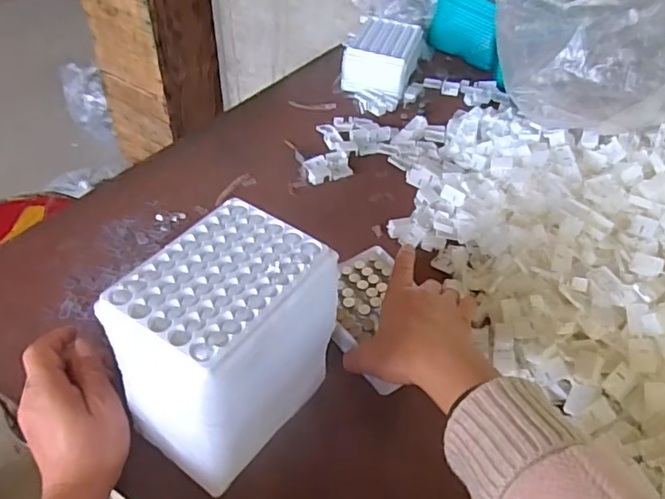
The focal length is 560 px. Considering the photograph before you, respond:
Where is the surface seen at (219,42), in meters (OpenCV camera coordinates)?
(-0.267, -0.494, 1.373)

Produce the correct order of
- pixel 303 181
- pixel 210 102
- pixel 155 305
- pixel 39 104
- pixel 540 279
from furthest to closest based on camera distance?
pixel 39 104 > pixel 210 102 > pixel 303 181 > pixel 540 279 > pixel 155 305

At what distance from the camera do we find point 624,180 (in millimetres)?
539

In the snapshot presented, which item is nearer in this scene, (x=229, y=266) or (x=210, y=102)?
(x=229, y=266)

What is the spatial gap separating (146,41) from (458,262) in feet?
3.247

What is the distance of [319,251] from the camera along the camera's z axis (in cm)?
38.4

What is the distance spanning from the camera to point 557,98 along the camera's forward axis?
586 millimetres

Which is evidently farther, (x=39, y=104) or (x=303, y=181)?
(x=39, y=104)

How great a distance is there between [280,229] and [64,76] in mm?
1601

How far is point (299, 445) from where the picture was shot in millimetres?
453

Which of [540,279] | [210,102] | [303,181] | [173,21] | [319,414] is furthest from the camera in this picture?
[210,102]

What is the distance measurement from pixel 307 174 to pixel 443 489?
40.9 cm

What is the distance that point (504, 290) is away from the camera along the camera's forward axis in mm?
542

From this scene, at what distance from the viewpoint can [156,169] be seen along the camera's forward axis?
693 mm

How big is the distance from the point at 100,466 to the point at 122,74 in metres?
1.185

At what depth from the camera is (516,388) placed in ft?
1.128

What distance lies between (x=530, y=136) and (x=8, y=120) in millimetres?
1870

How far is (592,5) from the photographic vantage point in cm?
53.5

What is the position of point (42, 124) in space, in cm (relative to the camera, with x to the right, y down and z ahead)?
(-95.7, -41.3, 193.7)

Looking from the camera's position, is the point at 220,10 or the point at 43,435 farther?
the point at 220,10

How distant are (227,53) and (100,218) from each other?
864mm

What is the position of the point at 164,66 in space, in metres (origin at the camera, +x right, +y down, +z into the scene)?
(-0.376, -0.412, 1.303)

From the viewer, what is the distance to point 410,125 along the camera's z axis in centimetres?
77.4
